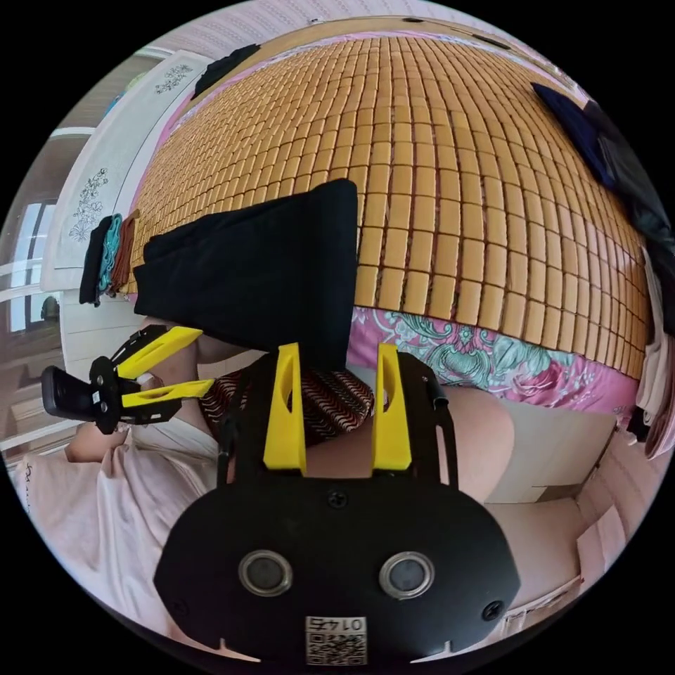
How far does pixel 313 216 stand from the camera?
0.189 metres

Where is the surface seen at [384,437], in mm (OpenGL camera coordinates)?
(17, -34, -65)

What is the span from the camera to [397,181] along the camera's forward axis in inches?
6.41

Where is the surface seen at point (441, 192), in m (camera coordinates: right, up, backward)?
(0.108, 0.155, -0.149)

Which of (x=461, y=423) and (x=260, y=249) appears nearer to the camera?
(x=461, y=423)

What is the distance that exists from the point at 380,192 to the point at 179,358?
0.509m

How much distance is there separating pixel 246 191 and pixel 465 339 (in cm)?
36.3

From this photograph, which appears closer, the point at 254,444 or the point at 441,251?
the point at 254,444

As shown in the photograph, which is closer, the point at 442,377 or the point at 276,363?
the point at 276,363

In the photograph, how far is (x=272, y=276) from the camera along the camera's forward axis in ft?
0.731

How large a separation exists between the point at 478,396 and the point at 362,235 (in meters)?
0.210

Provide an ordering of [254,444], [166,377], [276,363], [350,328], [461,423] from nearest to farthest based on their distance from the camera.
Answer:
[254,444]
[276,363]
[461,423]
[350,328]
[166,377]

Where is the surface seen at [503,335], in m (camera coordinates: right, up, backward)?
(0.158, 0.008, -0.148)

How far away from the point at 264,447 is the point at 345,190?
230 millimetres

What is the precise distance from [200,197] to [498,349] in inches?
21.63

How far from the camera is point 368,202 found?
17.7cm

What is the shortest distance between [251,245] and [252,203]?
8.0cm

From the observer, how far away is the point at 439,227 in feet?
0.513

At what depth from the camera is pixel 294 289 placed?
215 millimetres

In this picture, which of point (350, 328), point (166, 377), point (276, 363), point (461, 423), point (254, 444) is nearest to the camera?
point (254, 444)

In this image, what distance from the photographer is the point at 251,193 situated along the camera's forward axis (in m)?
0.233

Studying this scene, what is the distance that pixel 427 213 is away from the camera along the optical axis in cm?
15.8

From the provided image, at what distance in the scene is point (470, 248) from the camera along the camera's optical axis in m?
0.149
